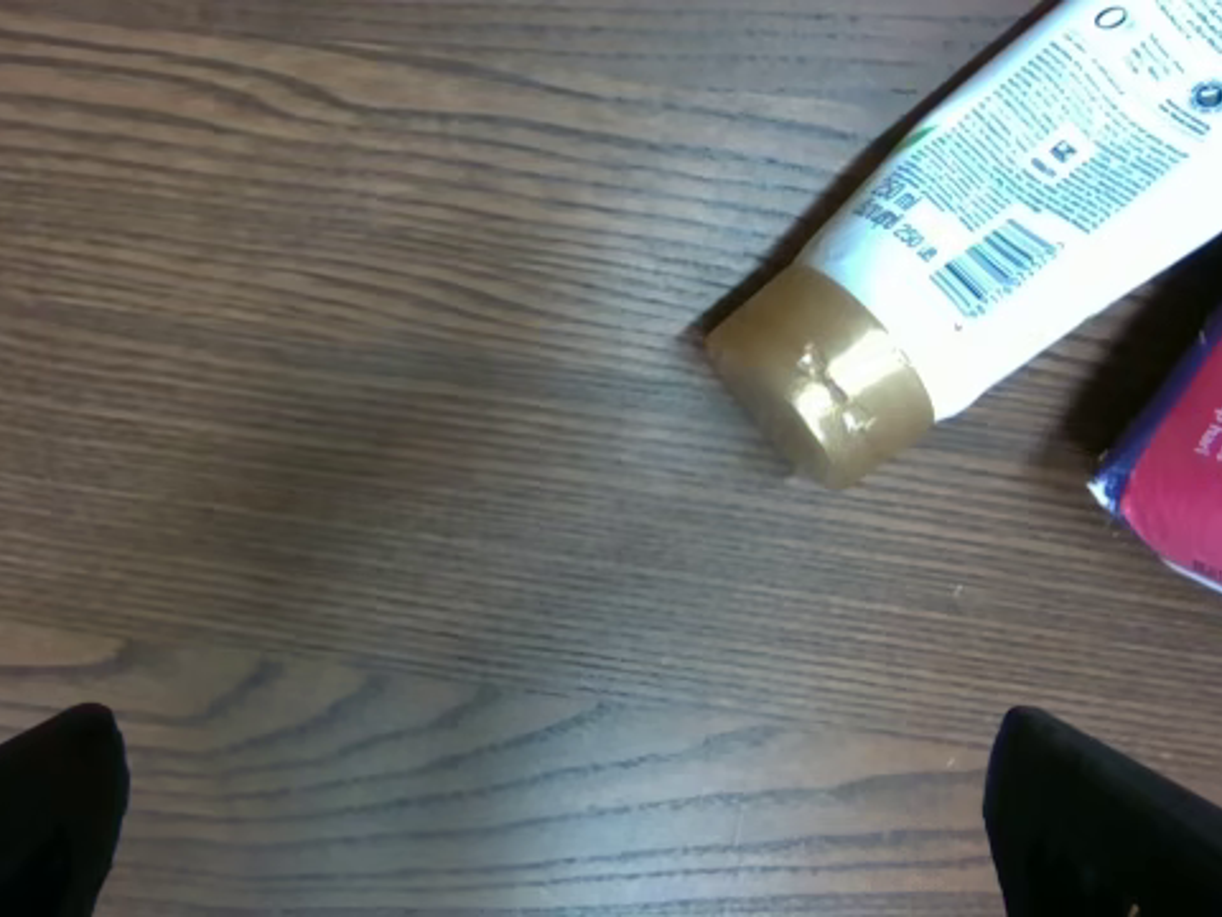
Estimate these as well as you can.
### Suppose I rotate this shot 90° clockwise to make it portrait. Will the white tube sit lower or higher in the frame than the cap located at (821, 373)?
lower

### Sweeping your eyes across this photo in one direction, from which side, left or right, should you start so that the cap located at (821, 373) is seen before the white tube?
left

